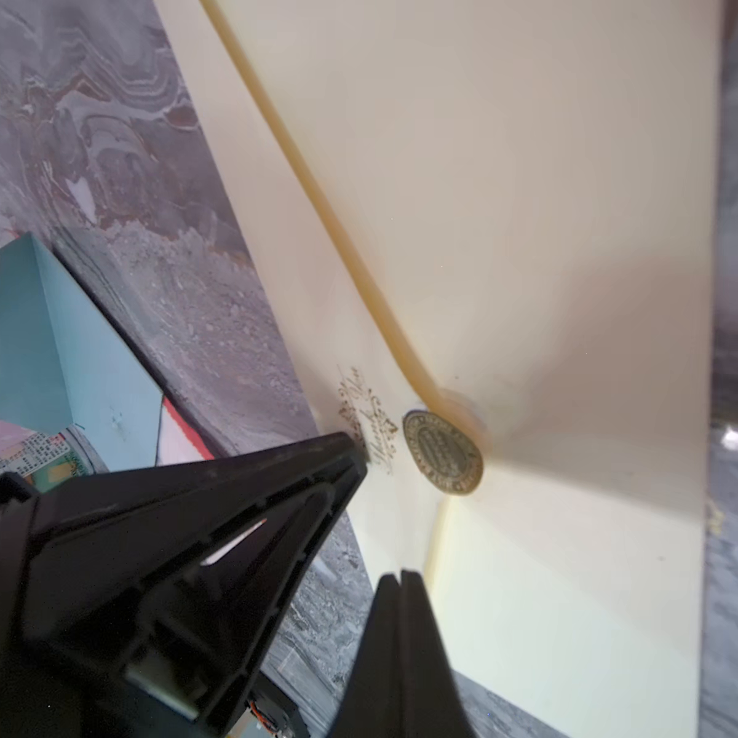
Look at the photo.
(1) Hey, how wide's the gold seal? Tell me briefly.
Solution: Probably around 0.026 metres.
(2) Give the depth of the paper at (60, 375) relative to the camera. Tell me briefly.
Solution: The camera is 0.317 metres from the paper at (60, 375).
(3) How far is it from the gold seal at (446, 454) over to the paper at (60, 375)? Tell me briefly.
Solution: It comes to 0.339 metres.
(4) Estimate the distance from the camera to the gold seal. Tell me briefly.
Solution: The camera is 0.114 metres from the gold seal.
